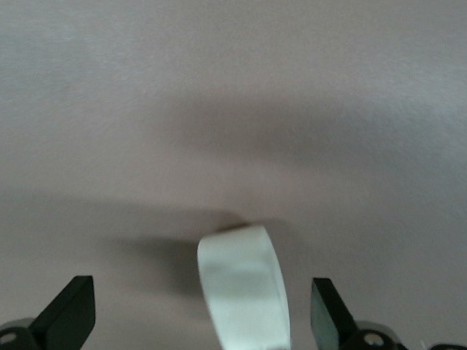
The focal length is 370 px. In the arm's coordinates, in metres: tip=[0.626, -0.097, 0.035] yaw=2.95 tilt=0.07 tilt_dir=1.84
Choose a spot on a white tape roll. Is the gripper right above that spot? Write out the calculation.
White tape roll: pixel (244, 294)
Going straight down, the gripper lands at: (202, 291)
Error right in the picture ≈ 0.020 m
Error up in the picture ≈ -0.001 m
Picture right, in the arm's axes = (cos(yaw), sin(yaw)) = (cos(2.95), sin(2.95)) = (-0.982, 0.190)
Picture up, in the arm's axes = (-sin(yaw), cos(yaw)) = (-0.190, -0.982)
Move = error right × picture right + error up × picture up = 0.020 × (-0.982, 0.190) + (-0.001) × (-0.190, -0.982) = (-0.019, 0.005) m
Target = tip + move = (0.626, -0.097) + (-0.019, 0.005) = (0.607, -0.092) m
Distance to move = √((-0.019)² + 0.005²) = 0.01965 m
Lined up (within 0.02 m)? 0.01965 < 0.02, so yes
